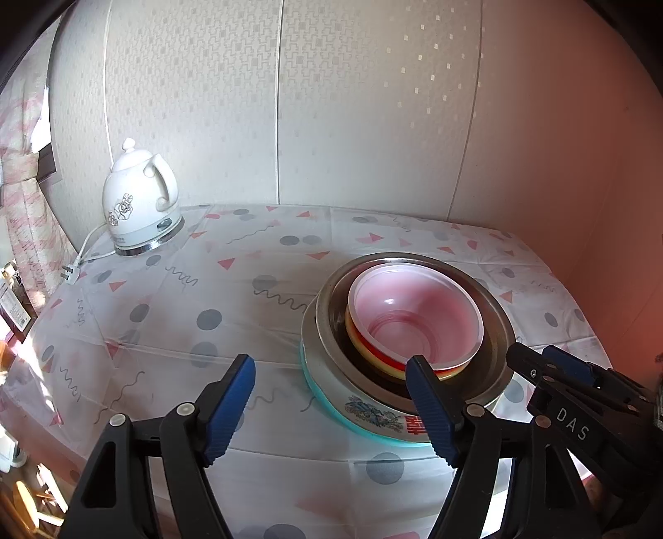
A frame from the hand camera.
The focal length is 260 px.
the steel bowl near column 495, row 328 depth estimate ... 7.7 inches.
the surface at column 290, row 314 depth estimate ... 10.8 inches.
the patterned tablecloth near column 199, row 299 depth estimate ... 11.1 inches.
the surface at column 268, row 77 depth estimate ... 12.8 inches.
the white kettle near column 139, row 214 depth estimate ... 12.3 inches.
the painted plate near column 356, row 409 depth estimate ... 6.5 inches.
